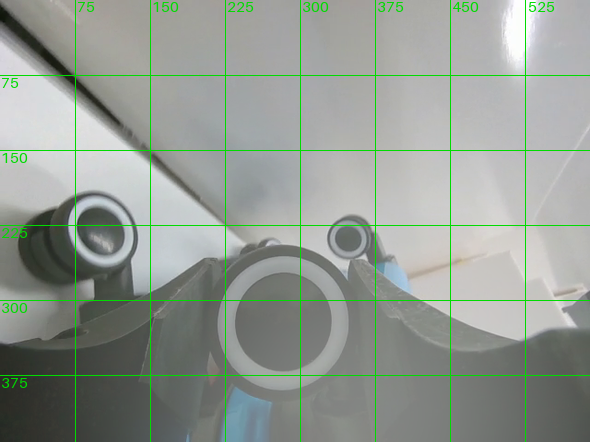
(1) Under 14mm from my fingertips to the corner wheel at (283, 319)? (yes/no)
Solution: No.
